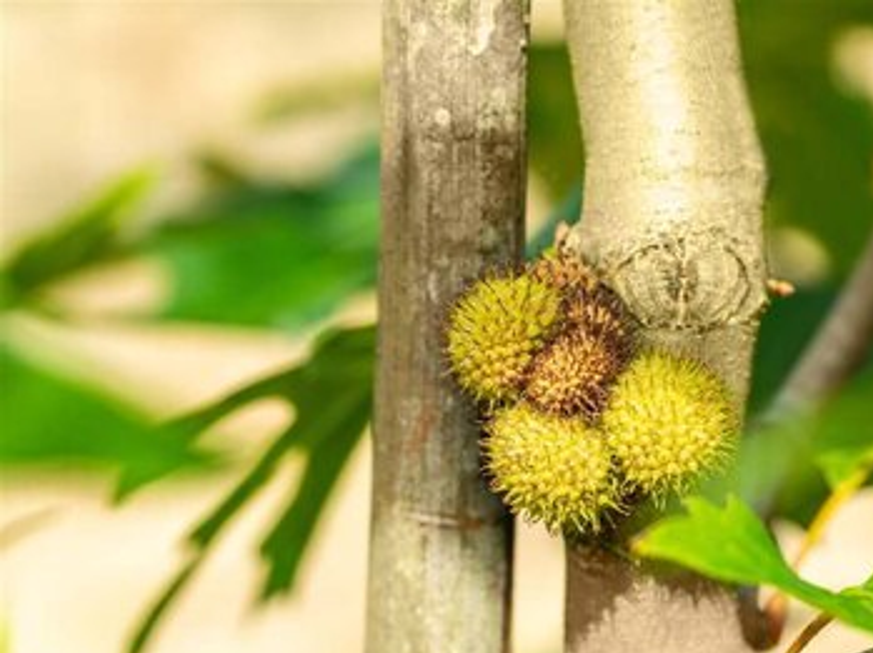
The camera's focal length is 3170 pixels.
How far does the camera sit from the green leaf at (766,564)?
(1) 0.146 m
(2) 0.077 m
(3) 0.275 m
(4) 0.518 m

4

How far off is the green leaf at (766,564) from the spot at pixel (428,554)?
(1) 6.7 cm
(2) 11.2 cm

2

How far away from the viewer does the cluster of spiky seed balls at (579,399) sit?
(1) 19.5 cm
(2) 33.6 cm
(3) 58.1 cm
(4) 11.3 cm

3

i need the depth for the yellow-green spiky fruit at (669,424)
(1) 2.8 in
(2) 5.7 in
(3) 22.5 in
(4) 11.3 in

3

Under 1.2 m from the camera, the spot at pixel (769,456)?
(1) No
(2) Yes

2

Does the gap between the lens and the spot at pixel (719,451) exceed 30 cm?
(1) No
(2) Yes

2

